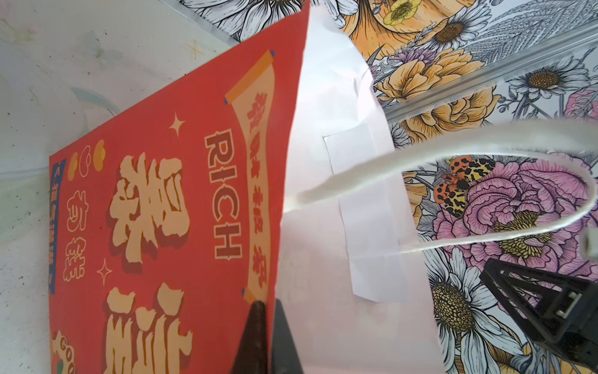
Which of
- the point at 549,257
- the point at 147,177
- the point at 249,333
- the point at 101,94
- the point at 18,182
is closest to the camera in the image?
the point at 249,333

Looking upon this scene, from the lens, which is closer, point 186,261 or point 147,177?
point 186,261

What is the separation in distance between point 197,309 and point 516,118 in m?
0.84

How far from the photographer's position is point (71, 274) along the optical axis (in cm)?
16.8

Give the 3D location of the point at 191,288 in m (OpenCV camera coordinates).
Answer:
(-0.044, 0.038, 0.102)

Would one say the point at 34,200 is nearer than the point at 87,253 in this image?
No

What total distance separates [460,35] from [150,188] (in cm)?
69.8

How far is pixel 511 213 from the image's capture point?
2.217 ft

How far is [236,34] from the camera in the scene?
1.618 ft

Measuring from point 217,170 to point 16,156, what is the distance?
25.4 centimetres

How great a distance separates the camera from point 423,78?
71.9 cm

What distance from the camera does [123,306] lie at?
128 mm

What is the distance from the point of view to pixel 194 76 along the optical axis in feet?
0.38

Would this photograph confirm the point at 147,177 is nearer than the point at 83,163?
Yes

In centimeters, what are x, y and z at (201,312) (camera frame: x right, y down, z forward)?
(-3.8, 4.4, 9.7)

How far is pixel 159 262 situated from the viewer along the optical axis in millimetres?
114

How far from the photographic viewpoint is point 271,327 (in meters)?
0.08

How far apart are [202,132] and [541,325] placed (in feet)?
1.22

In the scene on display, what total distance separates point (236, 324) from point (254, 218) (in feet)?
0.11

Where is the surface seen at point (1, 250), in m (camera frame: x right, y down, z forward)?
(-0.253, 0.051, 0.192)

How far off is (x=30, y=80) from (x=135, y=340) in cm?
27.7

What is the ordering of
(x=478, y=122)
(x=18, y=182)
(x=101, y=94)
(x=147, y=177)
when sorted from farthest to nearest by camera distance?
(x=478, y=122) → (x=101, y=94) → (x=18, y=182) → (x=147, y=177)

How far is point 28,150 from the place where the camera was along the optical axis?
0.703ft
